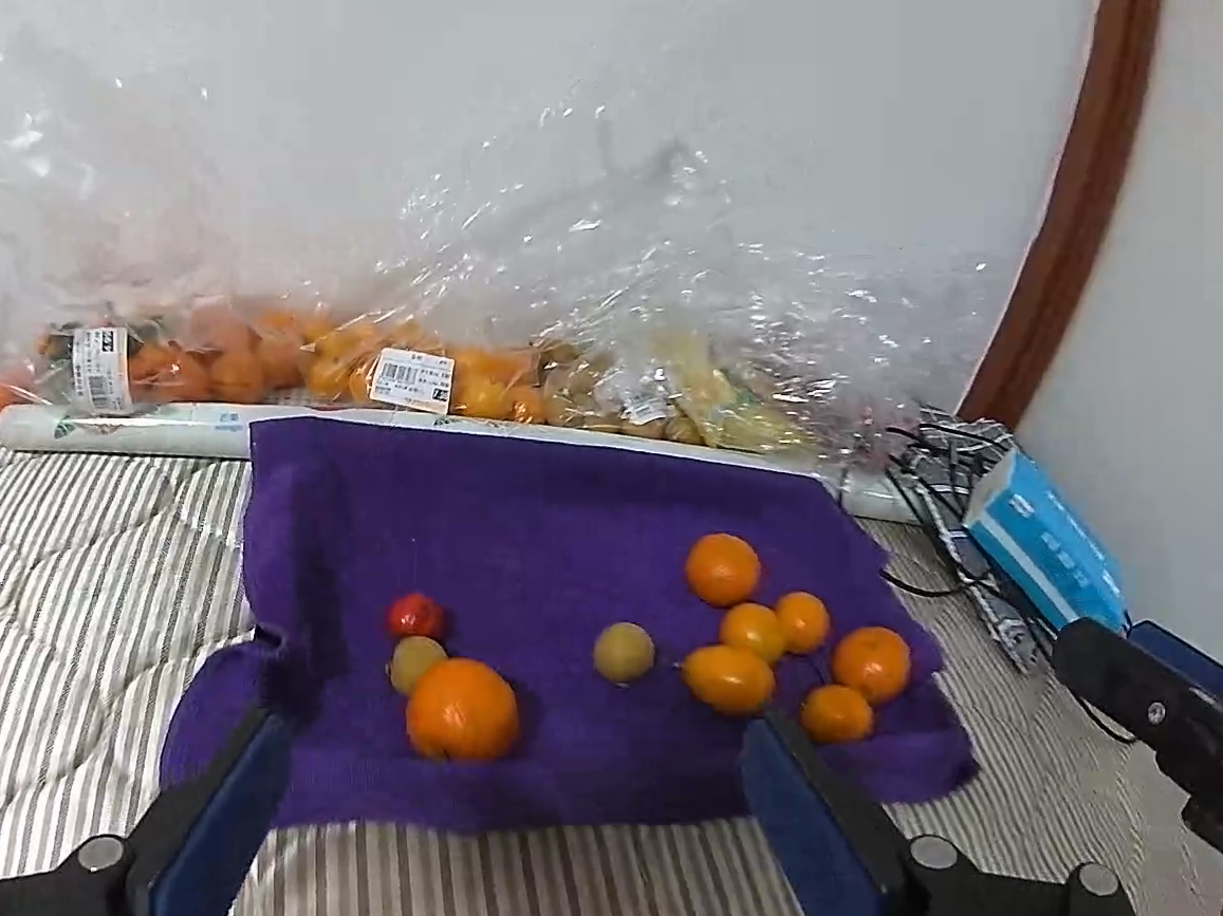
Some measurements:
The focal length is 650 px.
The orange at pixel (460, 714) — how wide is it in reality?
Answer:
42 millimetres
What's the range from the camera to the orange at pixel (460, 714)?
Answer:
230 millimetres
the purple towel vs the small red fruit, which is further away
Answer:
the purple towel
